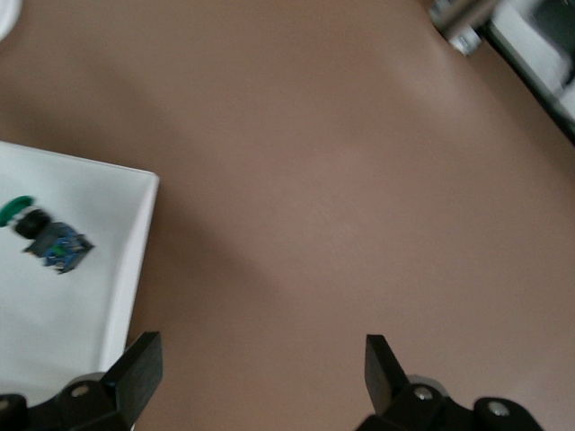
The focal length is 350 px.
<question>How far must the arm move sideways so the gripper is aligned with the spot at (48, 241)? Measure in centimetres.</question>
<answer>left: 24.0cm</answer>
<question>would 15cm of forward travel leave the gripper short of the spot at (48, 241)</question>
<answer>yes</answer>
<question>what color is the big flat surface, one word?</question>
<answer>Brown</answer>
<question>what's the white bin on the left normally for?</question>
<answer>Holding or sorting items</answer>
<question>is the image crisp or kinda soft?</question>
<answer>It's somewhat soft and blurry, especially toward the top corners.</answer>
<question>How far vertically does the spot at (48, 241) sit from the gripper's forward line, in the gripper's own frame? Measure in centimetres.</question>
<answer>up: 1.1cm</answer>
